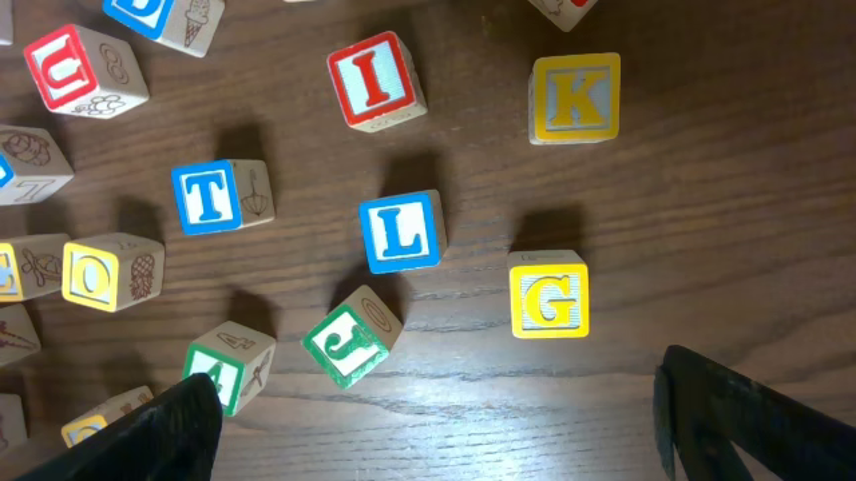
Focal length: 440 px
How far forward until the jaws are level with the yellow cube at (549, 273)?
7.8 cm
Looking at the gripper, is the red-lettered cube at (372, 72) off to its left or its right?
left
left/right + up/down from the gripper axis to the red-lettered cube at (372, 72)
2.1 cm to the left; 6.0 cm up
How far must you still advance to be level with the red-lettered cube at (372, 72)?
10.9 cm
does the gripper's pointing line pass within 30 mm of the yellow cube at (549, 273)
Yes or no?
no
